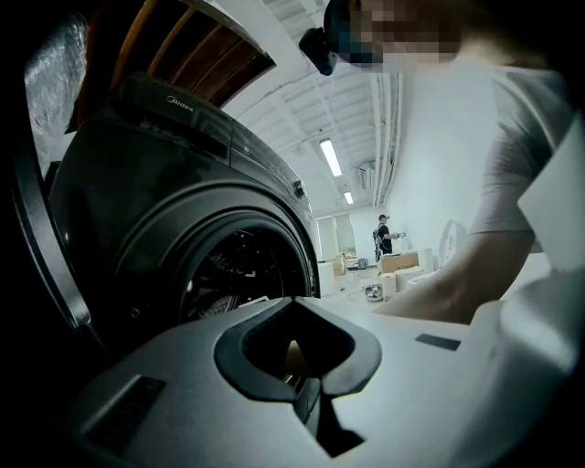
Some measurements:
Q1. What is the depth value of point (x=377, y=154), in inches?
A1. 85.3 inches

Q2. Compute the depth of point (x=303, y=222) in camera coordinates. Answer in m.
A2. 0.395 metres

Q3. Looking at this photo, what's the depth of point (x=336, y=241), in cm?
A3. 552.5 centimetres

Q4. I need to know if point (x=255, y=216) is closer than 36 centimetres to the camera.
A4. yep

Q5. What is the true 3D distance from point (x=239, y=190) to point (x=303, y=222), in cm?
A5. 22.1 centimetres

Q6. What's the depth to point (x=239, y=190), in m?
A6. 0.214 metres

